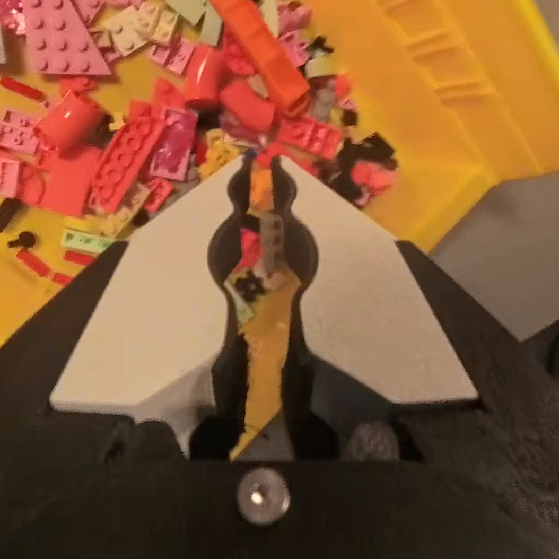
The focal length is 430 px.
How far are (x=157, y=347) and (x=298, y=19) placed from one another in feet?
0.563

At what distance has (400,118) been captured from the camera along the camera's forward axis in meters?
0.211

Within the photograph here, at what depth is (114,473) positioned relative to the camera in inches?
2.22

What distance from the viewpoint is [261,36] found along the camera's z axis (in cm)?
18.1

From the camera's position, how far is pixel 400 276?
8.9cm

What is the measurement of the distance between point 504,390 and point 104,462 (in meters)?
0.059

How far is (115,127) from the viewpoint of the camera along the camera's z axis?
17.5 cm

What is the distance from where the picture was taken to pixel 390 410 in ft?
0.224

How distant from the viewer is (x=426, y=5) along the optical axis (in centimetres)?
14.3

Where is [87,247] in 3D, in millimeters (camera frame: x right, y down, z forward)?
(-88, -16, 193)

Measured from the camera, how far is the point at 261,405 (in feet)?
0.678

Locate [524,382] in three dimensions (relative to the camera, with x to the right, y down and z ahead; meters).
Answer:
(0.038, 0.015, 0.072)

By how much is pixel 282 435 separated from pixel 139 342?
0.215 meters

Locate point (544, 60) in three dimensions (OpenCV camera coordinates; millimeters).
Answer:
(87, -73, 133)

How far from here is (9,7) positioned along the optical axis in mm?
152
